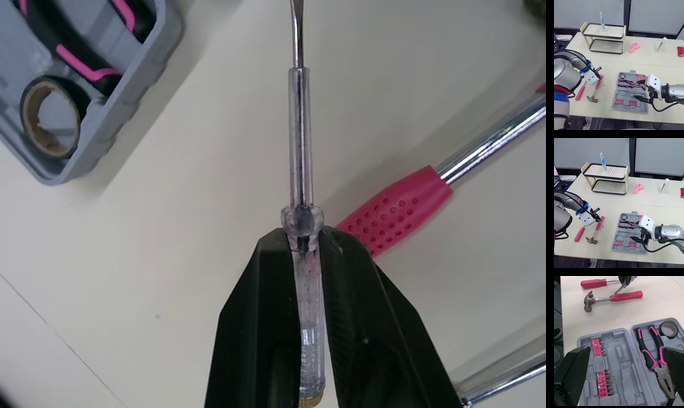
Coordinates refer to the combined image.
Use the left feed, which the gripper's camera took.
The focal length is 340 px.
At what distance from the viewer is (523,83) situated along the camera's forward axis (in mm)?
122

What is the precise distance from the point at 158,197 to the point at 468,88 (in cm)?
15.0

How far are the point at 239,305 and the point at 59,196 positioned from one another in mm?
178

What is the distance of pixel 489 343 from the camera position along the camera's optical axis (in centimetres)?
14.8

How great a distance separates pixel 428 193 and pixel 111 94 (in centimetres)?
14.0

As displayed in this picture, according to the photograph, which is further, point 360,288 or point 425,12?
point 425,12

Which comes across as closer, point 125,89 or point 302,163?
point 302,163

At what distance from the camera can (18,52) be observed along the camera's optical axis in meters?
0.172

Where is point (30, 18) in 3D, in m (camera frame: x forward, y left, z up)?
(0.158, 0.116, 0.089)

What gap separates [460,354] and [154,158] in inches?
6.90

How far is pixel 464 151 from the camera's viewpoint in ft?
0.434

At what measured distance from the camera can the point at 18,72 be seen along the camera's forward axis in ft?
0.572

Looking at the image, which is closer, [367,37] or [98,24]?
[367,37]

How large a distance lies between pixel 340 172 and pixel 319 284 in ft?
0.212

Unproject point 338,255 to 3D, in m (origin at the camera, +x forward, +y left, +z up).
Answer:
(0.078, -0.015, -0.012)

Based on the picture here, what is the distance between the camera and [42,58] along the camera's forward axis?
0.540 ft

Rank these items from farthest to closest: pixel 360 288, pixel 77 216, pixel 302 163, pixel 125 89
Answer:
pixel 77 216 → pixel 125 89 → pixel 302 163 → pixel 360 288

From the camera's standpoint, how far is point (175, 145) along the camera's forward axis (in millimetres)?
167

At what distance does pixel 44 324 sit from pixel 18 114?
0.494 feet

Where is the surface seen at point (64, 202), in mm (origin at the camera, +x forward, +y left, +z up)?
(199, 125, 2)

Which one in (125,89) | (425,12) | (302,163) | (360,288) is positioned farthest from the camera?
(125,89)

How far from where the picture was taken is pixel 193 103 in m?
0.158

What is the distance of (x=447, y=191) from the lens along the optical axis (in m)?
0.128
